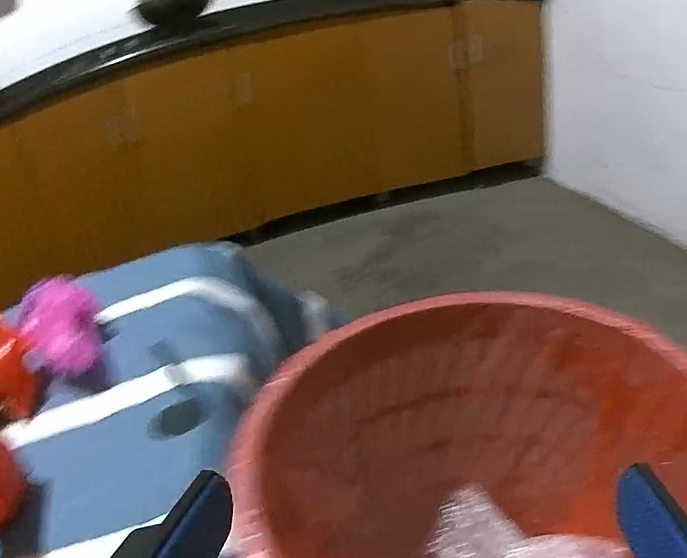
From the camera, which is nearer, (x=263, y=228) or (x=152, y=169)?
(x=152, y=169)

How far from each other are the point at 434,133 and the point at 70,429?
1671 millimetres

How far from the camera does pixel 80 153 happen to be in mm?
1452

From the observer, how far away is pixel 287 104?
1.58 meters

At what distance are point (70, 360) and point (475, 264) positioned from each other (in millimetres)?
1228

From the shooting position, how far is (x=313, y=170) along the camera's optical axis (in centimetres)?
170.9

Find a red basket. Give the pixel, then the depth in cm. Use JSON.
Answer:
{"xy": [506, 498], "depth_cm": 39.7}

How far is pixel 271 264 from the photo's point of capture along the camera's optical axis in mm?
1613

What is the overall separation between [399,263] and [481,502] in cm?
111.3

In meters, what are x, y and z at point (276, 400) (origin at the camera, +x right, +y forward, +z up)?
(-0.039, 0.276, -0.068)

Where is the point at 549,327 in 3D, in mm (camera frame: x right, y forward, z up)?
(144, 327, -33)

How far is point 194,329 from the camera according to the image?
1.222ft

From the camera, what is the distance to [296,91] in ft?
5.16

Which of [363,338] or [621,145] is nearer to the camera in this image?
[363,338]

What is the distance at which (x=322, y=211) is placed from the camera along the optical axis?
1.87m

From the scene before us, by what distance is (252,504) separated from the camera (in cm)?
21.1

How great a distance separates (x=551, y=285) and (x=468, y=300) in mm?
1009

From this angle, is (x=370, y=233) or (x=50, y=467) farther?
(x=370, y=233)
